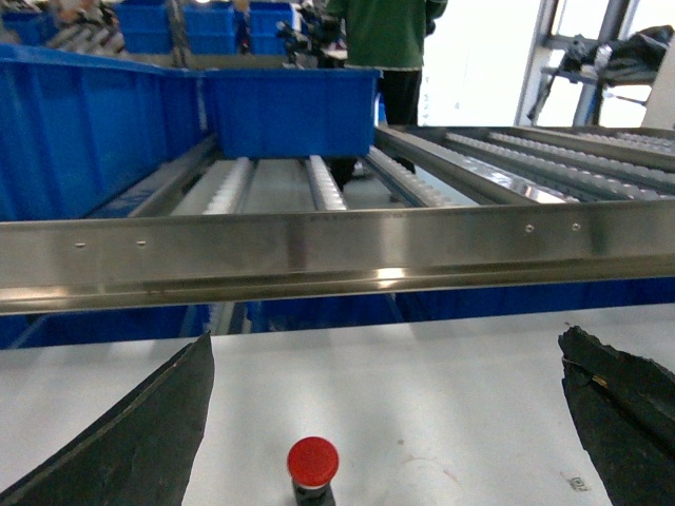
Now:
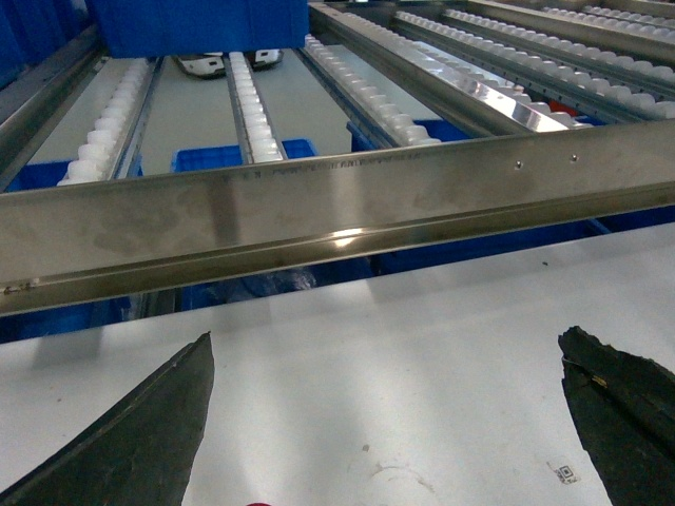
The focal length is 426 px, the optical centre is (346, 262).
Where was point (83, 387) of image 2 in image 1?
hidden
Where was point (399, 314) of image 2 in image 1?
[435, 350]
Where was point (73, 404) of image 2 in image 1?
hidden
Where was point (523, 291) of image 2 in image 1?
[545, 342]
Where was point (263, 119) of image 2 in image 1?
[335, 195]
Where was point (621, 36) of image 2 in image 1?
[640, 152]
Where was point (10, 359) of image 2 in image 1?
[132, 353]
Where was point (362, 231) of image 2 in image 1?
[406, 270]
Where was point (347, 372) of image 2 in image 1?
[388, 387]
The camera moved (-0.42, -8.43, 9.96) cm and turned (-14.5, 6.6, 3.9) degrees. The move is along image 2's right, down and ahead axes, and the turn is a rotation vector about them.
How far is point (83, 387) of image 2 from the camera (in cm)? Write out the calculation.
Match in image 1: hidden, so can't triangulate
Estimated depth ~ 35.4 cm
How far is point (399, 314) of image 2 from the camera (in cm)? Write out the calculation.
Match in image 1: (435, 350)
Lens distortion: small
Without the rotation = (435, 350) rotated by (14.5, -6.6, -3.9) degrees = (385, 236)
Disparity in y = 236 - 314 = -78 px
Pixels from centre = 236 - 262 = -26 px
Depth = (focal length * move down - pixels from centre * move ahead) / disparity = (426 * (-8.43) - (-26) * 9.96) / (-78) = (-3591.18 - (-258.96)) / (-78) = -3332.22 / (-78) = 42.7 cm
